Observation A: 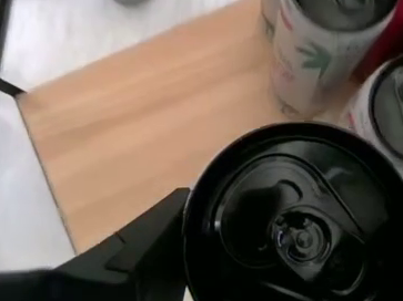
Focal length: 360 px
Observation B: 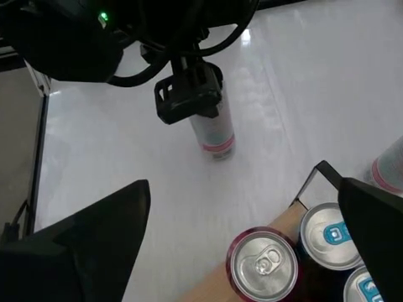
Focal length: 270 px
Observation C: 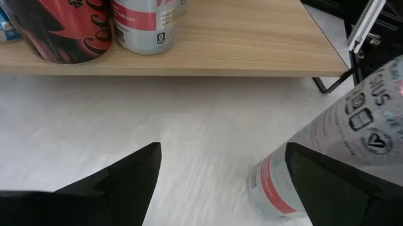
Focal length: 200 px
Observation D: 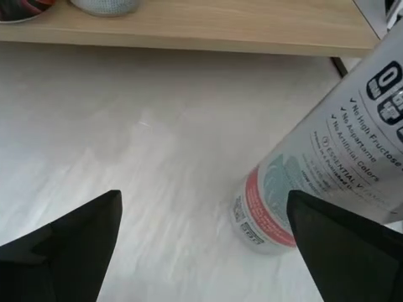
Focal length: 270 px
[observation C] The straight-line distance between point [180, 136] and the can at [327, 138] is 13.6 centimetres.
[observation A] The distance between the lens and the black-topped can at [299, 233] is 9.1 centimetres.
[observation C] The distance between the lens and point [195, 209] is 17.7 centimetres.
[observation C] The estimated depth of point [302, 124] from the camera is 25.5 centimetres.
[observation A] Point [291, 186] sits 9.6 centimetres from the camera.
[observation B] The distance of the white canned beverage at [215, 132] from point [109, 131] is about 23.6 centimetres.
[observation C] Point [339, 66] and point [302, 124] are 9.0 centimetres apart.
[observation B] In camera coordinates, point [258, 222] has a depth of 39.3 centimetres.
